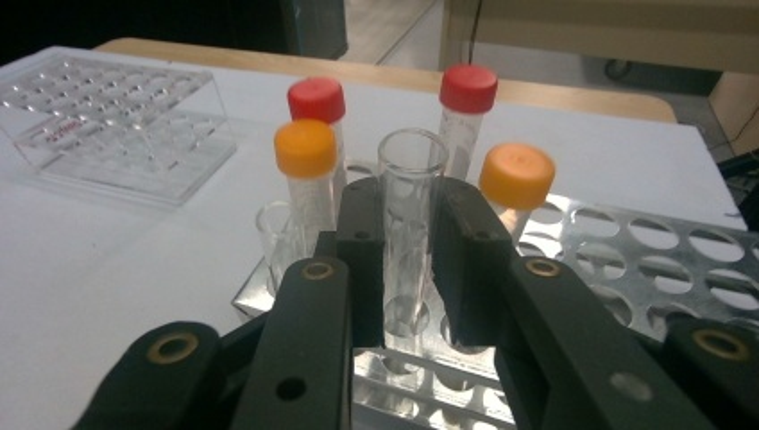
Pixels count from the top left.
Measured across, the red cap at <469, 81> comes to 0.019 m.
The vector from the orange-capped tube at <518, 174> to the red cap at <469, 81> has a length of 0.050 m.
